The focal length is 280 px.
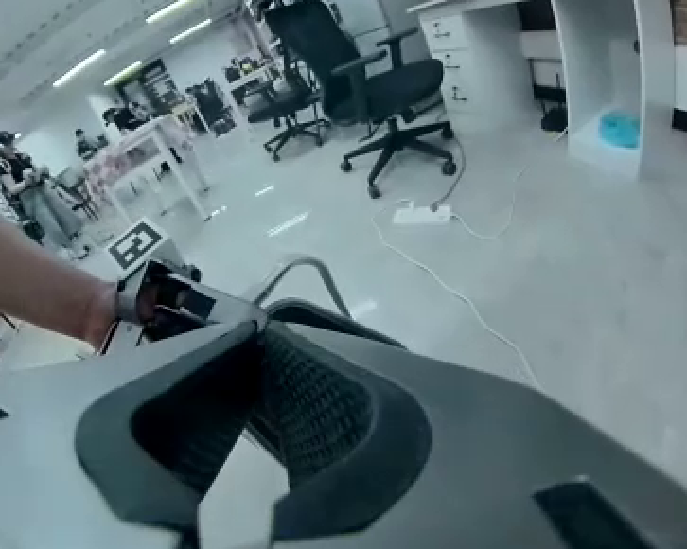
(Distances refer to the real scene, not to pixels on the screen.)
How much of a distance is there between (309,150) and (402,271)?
1452 mm

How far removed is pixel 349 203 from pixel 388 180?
227 mm

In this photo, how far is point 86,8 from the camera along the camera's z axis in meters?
1.485

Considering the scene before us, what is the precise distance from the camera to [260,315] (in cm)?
24.0

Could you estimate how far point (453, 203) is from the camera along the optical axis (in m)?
1.107

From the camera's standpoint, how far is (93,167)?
1199mm

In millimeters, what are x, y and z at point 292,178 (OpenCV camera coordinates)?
(-320, -616, 1772)

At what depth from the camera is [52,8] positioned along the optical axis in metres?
1.168

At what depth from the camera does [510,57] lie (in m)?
1.169

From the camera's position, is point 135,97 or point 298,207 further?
point 135,97

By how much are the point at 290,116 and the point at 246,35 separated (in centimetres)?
277.0

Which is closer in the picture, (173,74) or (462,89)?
(462,89)

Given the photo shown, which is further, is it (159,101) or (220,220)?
(159,101)

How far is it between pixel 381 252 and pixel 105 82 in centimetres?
489.4

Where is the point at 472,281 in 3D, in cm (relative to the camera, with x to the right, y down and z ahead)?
(37.7, 3.0, 86.6)

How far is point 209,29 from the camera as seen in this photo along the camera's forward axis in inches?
114.62

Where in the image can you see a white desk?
(568, 12)

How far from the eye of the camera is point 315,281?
1.079 metres
